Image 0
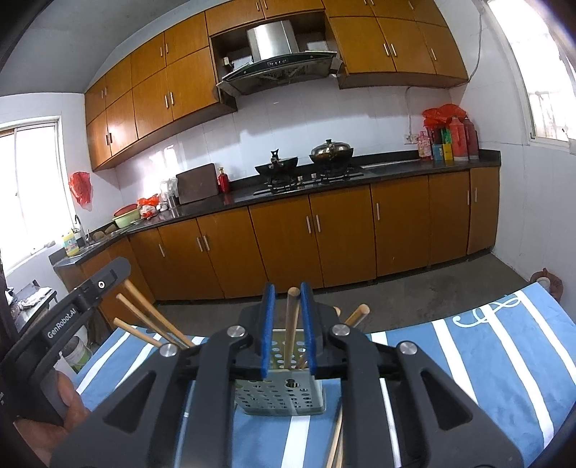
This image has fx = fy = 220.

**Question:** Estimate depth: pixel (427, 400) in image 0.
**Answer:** About 0.036 m

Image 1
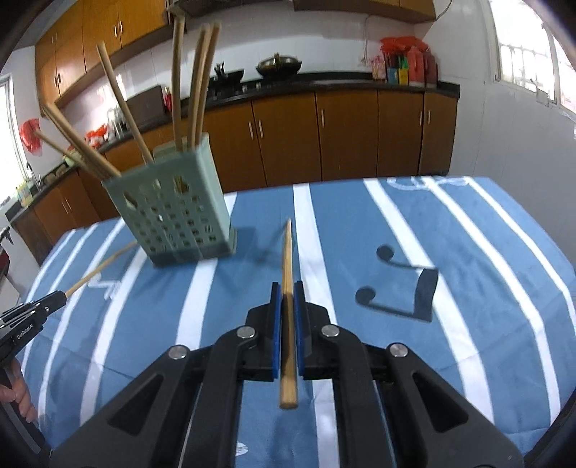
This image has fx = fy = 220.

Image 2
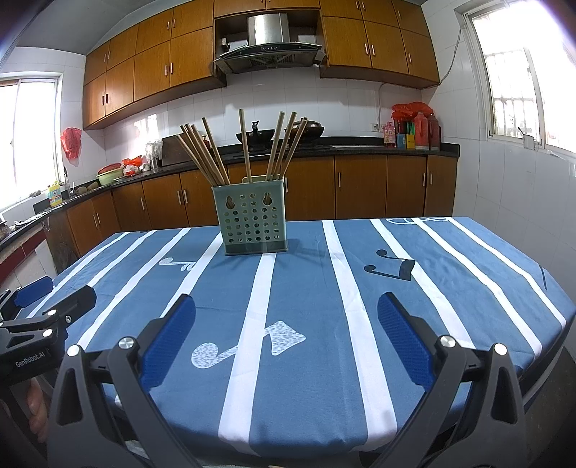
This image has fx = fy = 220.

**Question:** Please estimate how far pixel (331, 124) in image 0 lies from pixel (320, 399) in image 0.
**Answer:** About 1.830 m

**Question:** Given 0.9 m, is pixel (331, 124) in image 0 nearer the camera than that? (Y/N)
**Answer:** N

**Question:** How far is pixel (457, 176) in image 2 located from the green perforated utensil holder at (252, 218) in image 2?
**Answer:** About 1.985 m

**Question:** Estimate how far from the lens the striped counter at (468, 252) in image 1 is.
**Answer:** About 0.222 m

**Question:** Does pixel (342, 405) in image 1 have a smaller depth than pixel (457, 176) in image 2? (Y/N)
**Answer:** Y

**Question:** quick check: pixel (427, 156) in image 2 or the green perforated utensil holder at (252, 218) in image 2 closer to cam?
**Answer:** The green perforated utensil holder at (252, 218) in image 2

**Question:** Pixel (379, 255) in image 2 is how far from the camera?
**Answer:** About 0.398 m

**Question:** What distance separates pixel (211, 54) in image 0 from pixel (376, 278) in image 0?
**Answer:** About 2.103 m

